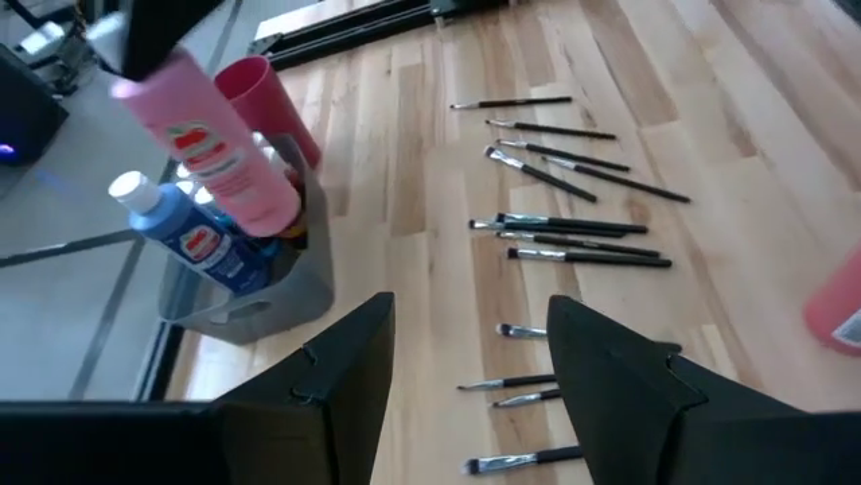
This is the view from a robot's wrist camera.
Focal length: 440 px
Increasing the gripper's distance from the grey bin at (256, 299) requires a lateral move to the right.
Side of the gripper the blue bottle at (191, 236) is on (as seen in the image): left
